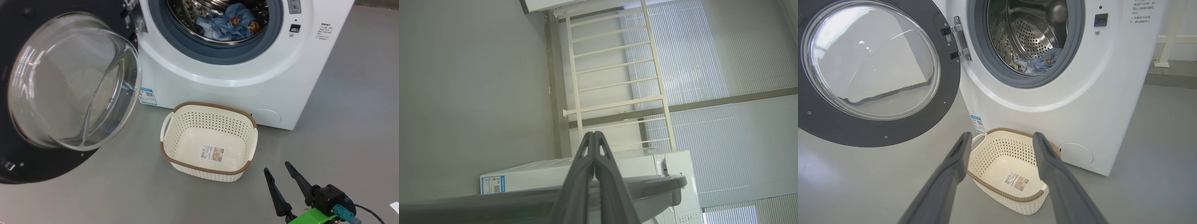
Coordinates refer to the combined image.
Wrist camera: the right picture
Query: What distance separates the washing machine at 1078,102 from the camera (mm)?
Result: Approximately 385 mm.
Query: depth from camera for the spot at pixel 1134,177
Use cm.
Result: Approximately 46.4 cm.
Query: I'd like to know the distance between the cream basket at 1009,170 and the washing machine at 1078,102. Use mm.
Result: Approximately 343 mm.
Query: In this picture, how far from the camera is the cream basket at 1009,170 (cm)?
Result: Approximately 56.9 cm.
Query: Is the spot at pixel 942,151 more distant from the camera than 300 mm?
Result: Yes.
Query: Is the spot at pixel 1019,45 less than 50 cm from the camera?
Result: No.
